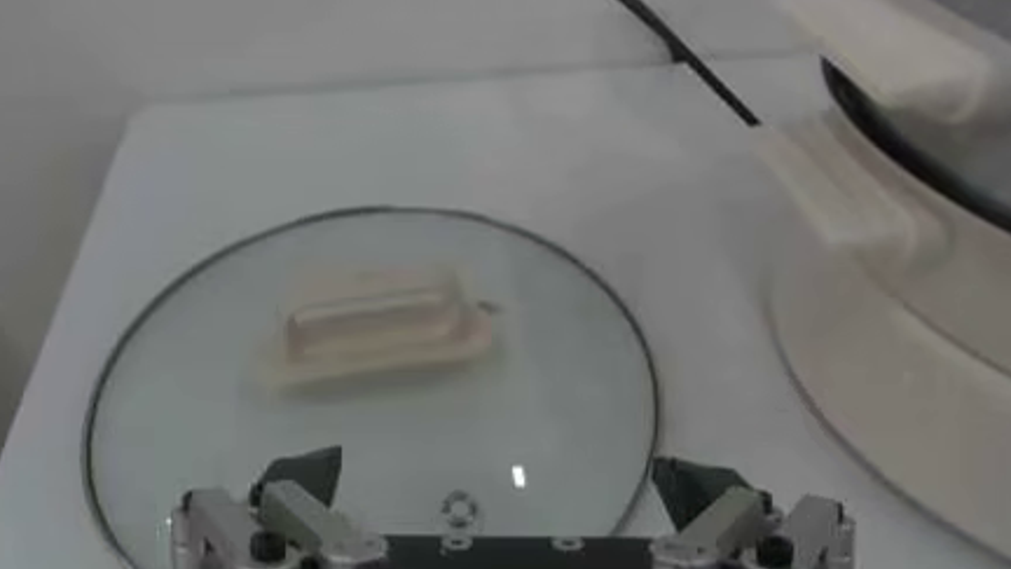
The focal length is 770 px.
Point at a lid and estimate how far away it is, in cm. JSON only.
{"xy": [394, 333], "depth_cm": 35.7}
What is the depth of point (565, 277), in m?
0.436
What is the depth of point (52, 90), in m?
0.582
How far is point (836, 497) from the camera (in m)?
0.333
